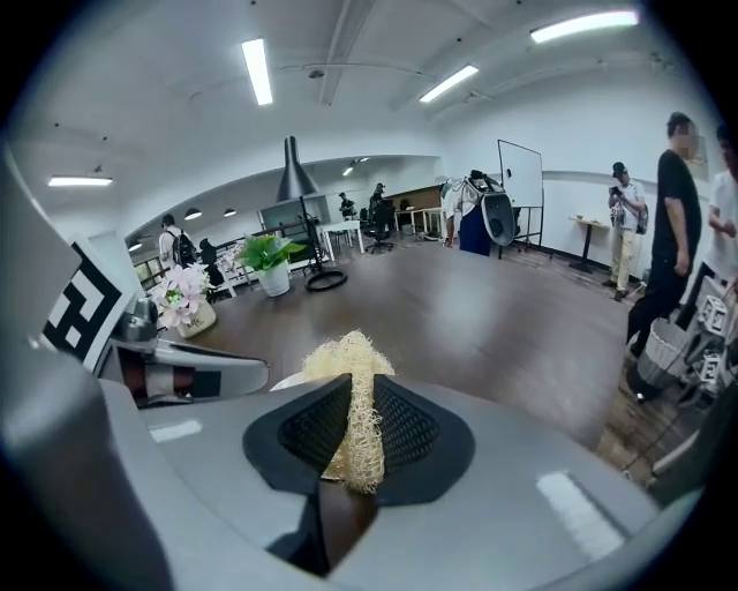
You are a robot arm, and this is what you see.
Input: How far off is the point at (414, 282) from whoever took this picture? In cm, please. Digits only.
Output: 44.3
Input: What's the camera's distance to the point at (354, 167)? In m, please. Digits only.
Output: 4.256
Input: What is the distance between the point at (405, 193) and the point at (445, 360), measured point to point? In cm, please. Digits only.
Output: 545.7
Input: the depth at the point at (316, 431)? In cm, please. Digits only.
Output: 7.1
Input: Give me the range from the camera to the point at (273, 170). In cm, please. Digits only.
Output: 278.9
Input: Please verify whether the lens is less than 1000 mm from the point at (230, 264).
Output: no
